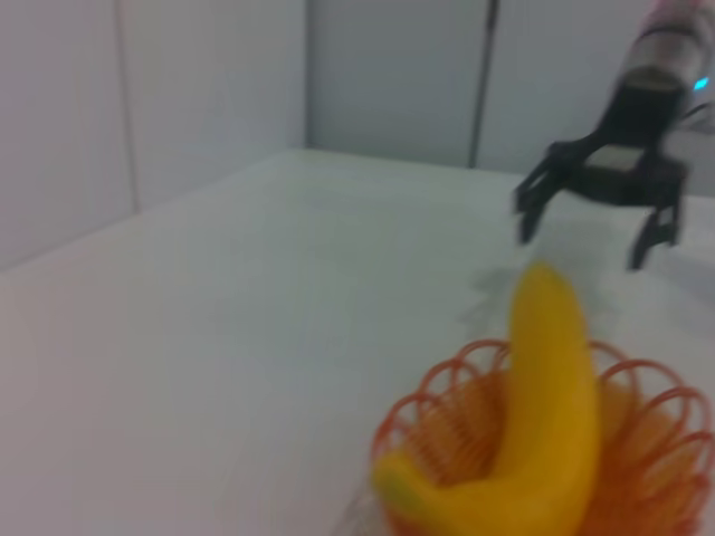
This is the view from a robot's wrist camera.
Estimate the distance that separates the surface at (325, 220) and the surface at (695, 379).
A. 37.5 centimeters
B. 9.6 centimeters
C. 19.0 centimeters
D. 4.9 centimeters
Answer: A
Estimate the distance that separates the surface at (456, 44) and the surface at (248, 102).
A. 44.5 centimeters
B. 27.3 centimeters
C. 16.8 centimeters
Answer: B
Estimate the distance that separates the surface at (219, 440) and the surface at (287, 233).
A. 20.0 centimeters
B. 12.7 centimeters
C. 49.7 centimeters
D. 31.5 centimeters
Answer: D
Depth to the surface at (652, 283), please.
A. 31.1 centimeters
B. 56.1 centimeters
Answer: B
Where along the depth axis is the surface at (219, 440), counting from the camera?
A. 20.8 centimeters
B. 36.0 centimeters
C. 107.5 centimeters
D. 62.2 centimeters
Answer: B
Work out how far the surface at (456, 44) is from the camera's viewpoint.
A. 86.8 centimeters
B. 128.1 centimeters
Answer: A
